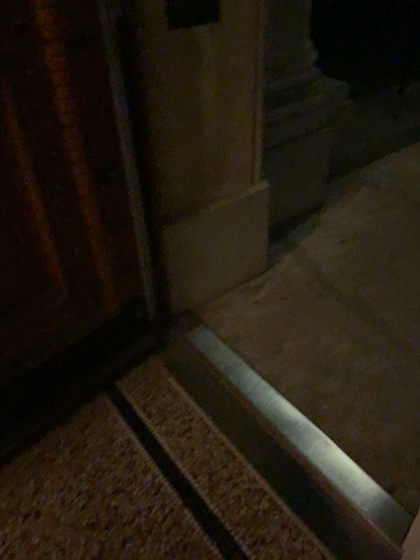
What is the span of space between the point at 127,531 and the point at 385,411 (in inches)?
37.0

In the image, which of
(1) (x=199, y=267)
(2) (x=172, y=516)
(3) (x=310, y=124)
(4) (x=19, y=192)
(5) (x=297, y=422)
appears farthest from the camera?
(3) (x=310, y=124)

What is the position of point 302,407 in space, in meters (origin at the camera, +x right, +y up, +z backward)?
(0.33, -0.48, -1.67)

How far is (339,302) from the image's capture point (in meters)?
2.15

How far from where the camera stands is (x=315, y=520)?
1.35 meters

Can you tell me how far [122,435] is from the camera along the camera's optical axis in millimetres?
1603

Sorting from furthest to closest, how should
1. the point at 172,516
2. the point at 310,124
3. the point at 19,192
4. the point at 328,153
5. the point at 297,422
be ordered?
the point at 328,153
the point at 310,124
the point at 297,422
the point at 172,516
the point at 19,192

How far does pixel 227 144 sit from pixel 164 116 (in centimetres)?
34

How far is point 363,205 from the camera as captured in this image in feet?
9.39

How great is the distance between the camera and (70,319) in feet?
5.08

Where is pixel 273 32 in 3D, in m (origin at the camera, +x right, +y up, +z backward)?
(0.30, 1.14, -2.19)

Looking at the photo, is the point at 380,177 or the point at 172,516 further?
the point at 380,177

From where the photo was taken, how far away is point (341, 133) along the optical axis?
3105 millimetres

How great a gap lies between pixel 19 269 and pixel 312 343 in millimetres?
1179

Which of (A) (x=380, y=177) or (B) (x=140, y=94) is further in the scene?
(A) (x=380, y=177)

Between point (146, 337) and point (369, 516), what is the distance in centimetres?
103

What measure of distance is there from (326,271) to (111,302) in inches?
45.8

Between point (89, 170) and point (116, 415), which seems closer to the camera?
point (89, 170)

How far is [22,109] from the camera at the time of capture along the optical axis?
117 cm

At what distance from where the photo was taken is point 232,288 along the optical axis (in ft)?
7.28

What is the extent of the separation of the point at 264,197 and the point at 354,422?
41.7 inches

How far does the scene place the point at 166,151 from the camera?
167 centimetres

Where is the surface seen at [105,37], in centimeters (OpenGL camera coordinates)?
(-29, 65, -128)
